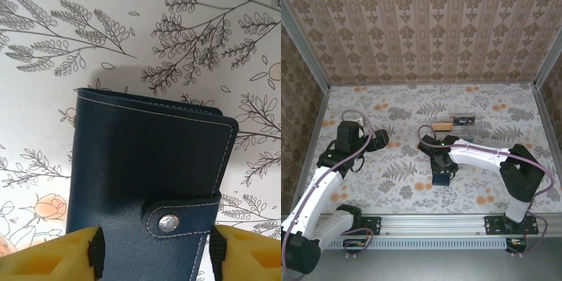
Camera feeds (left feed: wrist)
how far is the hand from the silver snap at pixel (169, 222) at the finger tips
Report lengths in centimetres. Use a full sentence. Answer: The distance from the fingertips to the silver snap at pixel (169, 222) is 1.6cm.
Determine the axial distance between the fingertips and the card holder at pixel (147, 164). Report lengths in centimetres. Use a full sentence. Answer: The approach-axis offset between the TCP and the card holder at pixel (147, 164) is 2.2cm.
